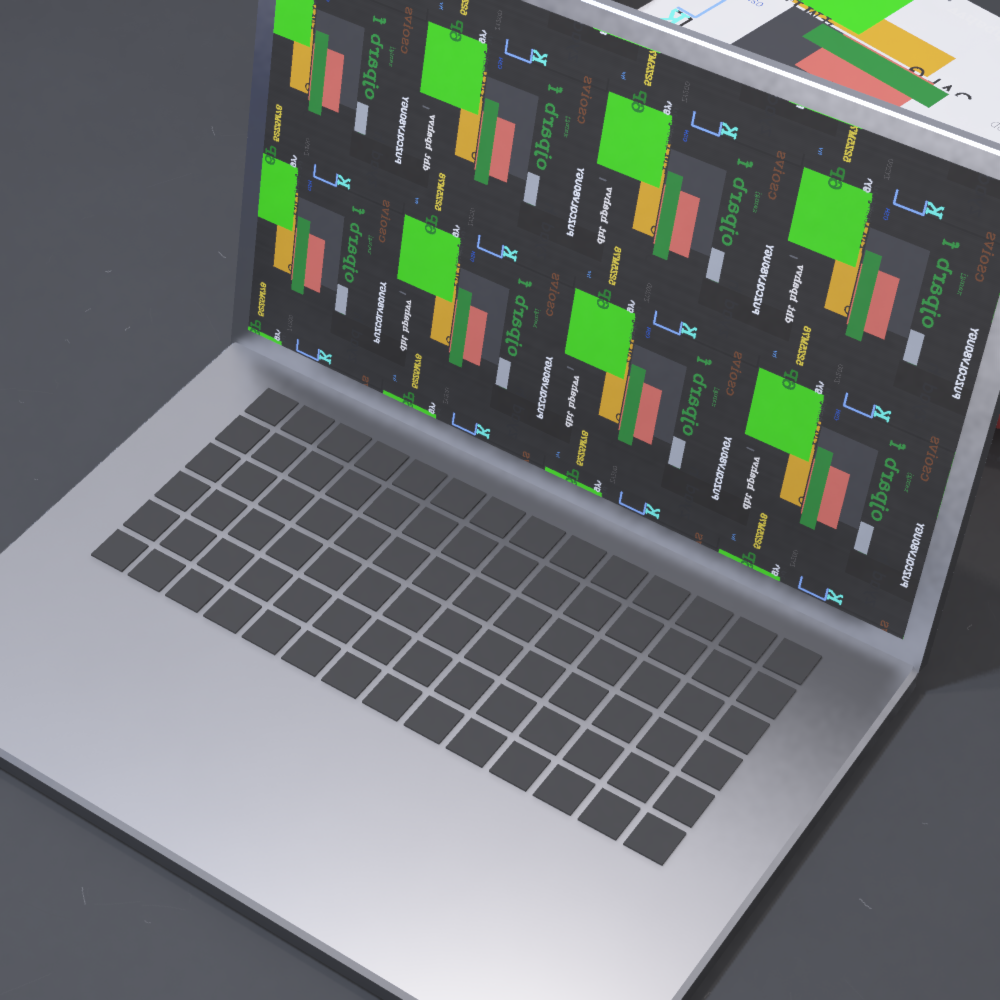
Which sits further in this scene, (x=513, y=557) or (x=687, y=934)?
(x=513, y=557)

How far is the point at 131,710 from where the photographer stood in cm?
86.5

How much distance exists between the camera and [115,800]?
0.837 metres

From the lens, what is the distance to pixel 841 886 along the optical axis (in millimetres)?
816

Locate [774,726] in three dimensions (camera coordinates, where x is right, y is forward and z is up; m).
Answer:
(0.099, 0.850, -0.082)

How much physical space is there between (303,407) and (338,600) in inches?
4.23

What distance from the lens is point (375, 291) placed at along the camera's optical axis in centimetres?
94.3

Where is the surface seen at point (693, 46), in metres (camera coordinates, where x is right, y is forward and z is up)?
(0.067, 0.816, 0.157)

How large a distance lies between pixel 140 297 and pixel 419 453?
6.69 inches

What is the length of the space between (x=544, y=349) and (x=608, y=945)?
23.9 centimetres

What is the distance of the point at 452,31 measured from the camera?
0.871 metres

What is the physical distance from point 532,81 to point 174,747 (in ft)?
0.904

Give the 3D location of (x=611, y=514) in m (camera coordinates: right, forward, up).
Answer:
(0.044, 0.920, -0.006)

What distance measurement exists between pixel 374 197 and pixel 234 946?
0.299 meters

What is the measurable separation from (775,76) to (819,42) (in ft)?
1.189

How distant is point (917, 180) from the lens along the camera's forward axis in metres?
0.787

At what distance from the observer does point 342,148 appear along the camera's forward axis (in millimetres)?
923

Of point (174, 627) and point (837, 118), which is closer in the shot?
point (837, 118)

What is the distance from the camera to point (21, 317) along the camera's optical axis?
103.3 centimetres

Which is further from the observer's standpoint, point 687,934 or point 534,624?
point 534,624

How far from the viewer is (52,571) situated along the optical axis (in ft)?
2.997
